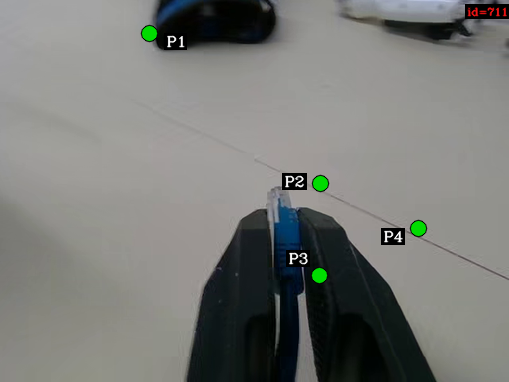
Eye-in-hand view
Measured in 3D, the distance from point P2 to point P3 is 14 centimeters.
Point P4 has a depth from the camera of 18 centimeters.
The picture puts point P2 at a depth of 21 centimeters.
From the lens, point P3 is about 7 centimeters away.
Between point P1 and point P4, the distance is 37 centimeters.
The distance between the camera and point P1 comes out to 38 centimeters.
